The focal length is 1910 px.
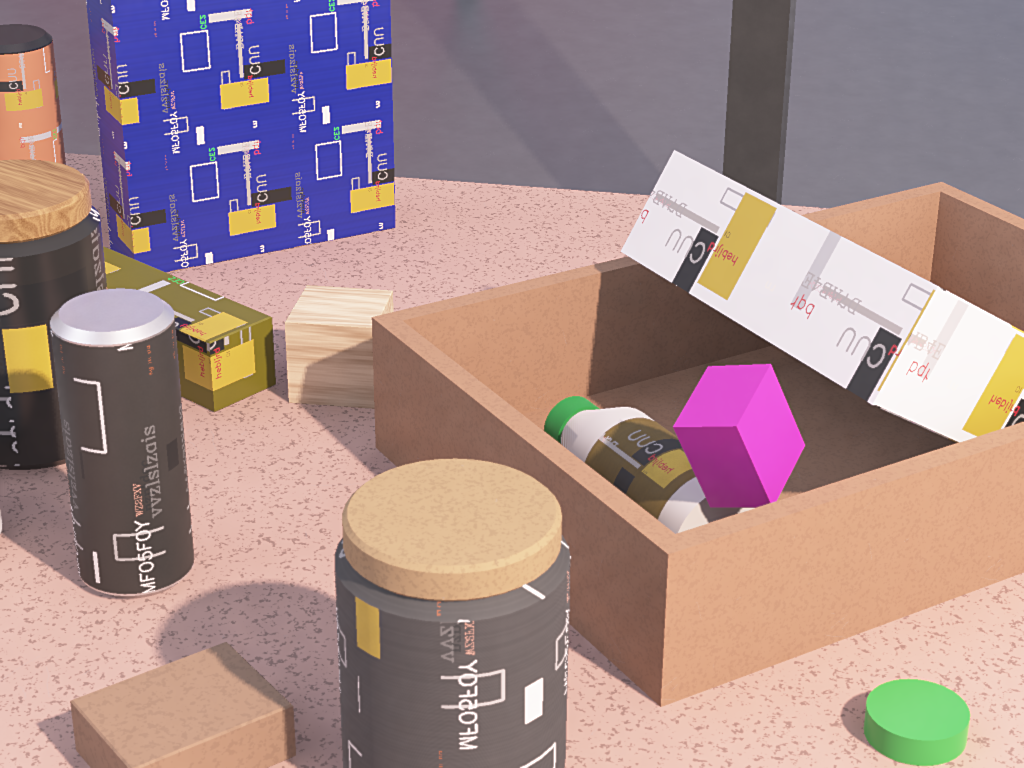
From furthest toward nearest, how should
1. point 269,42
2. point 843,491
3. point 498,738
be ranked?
point 269,42, point 843,491, point 498,738

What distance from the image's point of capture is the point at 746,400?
2.670ft

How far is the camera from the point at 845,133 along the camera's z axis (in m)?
3.555

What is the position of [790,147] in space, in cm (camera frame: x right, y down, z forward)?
(50.8, -43.1, 348.6)

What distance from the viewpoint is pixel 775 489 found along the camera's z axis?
32.61 inches

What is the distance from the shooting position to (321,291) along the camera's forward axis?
41.48 inches

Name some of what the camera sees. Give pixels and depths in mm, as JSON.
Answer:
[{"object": "jar", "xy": [453, 619], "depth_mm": 677}, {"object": "box", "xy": [187, 717], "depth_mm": 747}]

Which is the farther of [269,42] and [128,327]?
[269,42]

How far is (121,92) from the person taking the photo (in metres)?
1.135

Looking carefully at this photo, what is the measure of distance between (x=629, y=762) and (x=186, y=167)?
0.556 meters

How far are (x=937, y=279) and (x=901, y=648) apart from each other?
1.195 ft

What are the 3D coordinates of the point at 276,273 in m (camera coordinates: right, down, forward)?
(-0.148, -0.069, 1.197)

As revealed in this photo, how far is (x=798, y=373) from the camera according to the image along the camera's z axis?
1.070m

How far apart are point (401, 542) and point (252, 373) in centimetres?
37.5

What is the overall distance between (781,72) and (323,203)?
1.365 meters

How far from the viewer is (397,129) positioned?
3561 mm

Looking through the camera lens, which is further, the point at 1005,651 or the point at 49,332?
the point at 49,332

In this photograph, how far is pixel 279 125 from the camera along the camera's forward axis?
1.193 metres
